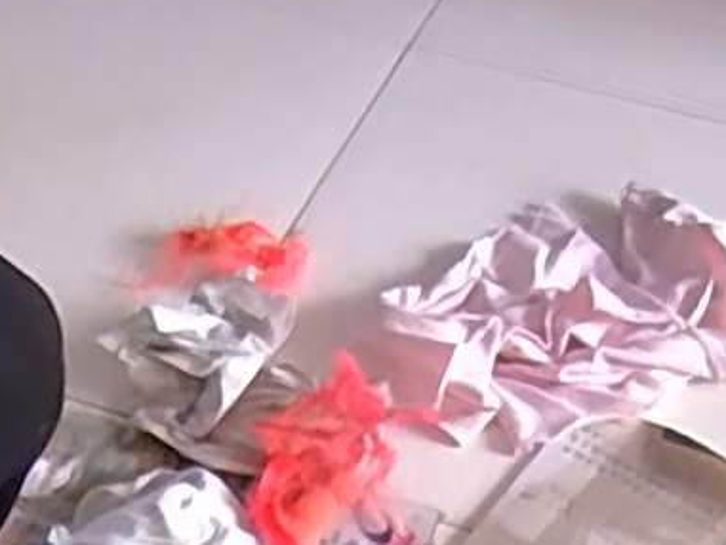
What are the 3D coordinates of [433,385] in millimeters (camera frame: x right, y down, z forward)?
(50, 80, 844)

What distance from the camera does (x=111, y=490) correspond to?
75.0 cm

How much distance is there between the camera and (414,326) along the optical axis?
2.831ft

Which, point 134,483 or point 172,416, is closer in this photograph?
point 134,483

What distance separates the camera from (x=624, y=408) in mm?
864

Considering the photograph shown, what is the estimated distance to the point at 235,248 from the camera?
0.964m

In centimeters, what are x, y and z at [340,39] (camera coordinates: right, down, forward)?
(-3.5, -35.7, 178.3)

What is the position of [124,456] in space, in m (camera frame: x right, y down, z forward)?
(-0.161, 0.124, 0.805)

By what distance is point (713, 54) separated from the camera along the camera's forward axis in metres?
1.300

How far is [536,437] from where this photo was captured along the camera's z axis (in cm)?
85.3

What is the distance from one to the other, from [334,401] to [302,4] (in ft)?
3.699

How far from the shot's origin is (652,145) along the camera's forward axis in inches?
47.40

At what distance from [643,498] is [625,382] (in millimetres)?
92

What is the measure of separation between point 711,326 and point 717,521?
0.587 ft

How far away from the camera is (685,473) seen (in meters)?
0.827

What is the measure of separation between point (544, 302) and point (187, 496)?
1.107 feet

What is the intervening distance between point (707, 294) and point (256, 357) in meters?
0.366

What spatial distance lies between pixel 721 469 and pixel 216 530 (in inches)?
13.77

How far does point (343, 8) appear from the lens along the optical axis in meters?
1.748
